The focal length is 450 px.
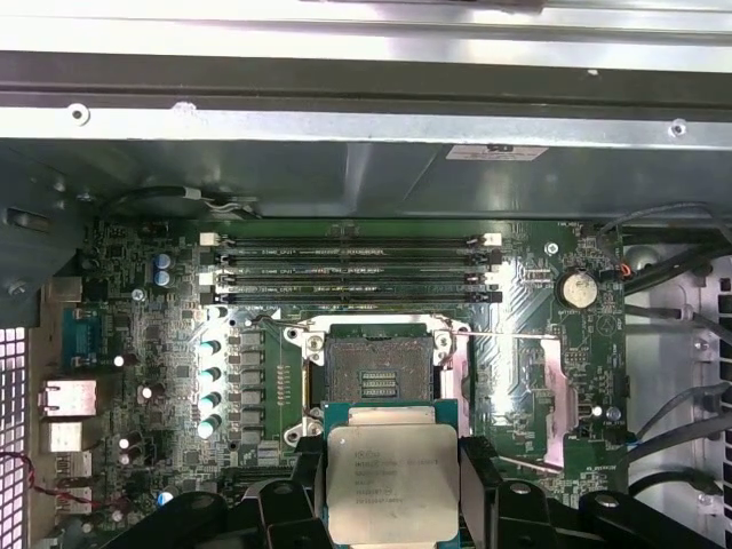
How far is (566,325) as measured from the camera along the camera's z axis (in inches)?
10.20

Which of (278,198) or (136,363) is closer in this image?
(278,198)

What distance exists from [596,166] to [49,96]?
0.533 feet

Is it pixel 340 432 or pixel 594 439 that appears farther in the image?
pixel 594 439

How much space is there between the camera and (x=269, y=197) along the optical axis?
0.216 m

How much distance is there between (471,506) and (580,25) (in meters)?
0.298

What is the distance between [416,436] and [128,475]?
179mm

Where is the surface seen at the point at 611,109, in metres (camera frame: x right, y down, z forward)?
(0.059, -0.041, 0.107)

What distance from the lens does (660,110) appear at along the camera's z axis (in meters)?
0.108

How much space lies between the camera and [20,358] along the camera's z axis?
0.658 feet

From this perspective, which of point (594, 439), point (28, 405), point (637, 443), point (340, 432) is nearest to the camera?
point (340, 432)

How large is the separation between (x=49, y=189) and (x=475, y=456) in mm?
181

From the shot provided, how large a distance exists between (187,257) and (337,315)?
0.290 ft

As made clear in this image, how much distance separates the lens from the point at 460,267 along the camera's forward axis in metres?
0.253

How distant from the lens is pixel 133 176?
17.5cm

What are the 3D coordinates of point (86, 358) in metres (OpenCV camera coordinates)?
(-0.148, 0.042, 0.237)

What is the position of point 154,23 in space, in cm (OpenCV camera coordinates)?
(-12.5, -15.2, 26.4)

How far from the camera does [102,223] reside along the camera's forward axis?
245mm

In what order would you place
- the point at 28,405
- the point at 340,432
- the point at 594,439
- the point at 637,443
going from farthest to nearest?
the point at 594,439, the point at 637,443, the point at 28,405, the point at 340,432

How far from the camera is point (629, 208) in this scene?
0.235 m

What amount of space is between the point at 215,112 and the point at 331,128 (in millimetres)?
26

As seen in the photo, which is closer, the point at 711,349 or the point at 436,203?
the point at 436,203

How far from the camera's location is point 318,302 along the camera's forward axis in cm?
24.9
